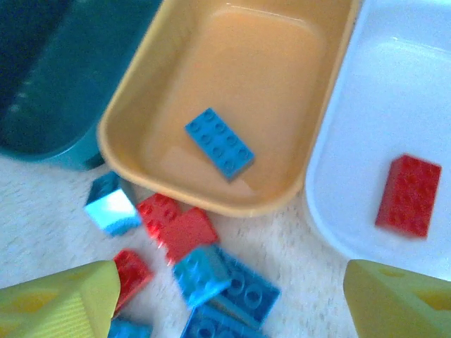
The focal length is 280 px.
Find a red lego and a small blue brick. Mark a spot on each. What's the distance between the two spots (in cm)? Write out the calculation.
Red lego: pixel (412, 182), depth ≈ 22.2 cm
Small blue brick: pixel (201, 274), depth ≈ 19.2 cm
Offset across the image ≈ 18.0 cm
Depth offset = 22.2 - 19.2 = 3.0 cm
Straight-line distance = sqrt(offset across the image^2 + depth offset^2) = sqrt(18.0^2 + 3.0^2) = 18.2 cm
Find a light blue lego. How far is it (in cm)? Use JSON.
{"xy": [110, 203], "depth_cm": 22.5}
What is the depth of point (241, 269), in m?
0.215
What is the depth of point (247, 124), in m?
0.269
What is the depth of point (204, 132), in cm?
24.7
